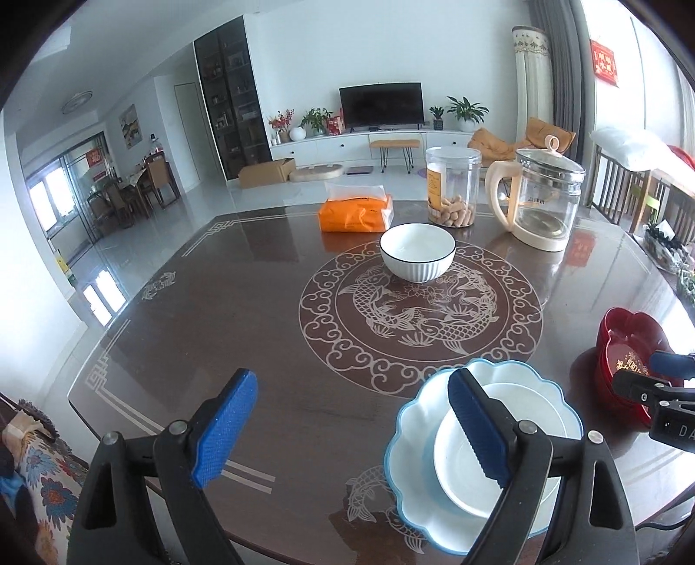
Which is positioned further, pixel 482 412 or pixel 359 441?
pixel 359 441

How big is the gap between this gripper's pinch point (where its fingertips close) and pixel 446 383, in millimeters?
130

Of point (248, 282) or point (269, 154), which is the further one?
point (269, 154)

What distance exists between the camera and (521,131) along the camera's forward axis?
6.090 feet

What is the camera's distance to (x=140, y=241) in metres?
2.496

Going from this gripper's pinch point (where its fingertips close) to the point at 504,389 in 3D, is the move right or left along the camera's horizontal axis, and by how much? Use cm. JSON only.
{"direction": "right", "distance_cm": 12.5}

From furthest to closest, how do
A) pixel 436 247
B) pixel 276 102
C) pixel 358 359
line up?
1. pixel 276 102
2. pixel 436 247
3. pixel 358 359

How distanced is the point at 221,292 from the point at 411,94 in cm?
276.6

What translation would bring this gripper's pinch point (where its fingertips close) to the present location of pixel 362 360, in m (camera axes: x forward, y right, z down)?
(0.174, 0.013, 0.037)

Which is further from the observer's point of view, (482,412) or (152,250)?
(152,250)

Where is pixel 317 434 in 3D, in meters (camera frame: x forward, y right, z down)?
(0.244, -0.034, 0.136)

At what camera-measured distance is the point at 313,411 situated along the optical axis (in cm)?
26.3

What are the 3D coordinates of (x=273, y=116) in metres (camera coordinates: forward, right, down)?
(2.479, -0.906, -2.120)

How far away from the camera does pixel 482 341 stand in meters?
0.298

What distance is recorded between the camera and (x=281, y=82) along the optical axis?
7.292ft

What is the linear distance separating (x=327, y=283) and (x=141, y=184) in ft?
14.195

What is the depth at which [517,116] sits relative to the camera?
1905mm

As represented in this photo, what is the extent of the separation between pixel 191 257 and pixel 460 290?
23.77 inches

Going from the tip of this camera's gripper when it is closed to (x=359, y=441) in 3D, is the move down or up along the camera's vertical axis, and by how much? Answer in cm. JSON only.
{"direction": "down", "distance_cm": 10.4}

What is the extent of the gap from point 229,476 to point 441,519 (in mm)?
206

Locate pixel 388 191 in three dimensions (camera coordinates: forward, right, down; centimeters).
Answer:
(205.1, 30.6, -88.0)

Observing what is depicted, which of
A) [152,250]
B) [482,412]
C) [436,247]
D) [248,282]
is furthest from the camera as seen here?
[152,250]

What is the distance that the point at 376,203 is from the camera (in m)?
0.501

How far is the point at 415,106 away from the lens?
216.9 cm

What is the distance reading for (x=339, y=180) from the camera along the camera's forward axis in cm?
241.1

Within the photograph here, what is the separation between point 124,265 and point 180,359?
2851 mm

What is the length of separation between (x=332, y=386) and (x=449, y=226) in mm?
393
